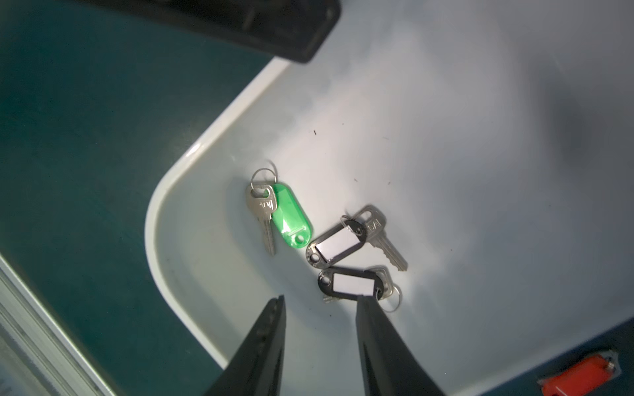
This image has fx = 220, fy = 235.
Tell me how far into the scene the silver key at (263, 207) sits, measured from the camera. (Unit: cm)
16.0 cm
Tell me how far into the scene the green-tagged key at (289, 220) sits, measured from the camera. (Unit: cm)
16.1 cm
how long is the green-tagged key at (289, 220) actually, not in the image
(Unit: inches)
1.6 in
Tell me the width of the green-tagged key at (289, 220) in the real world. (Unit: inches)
0.9 in
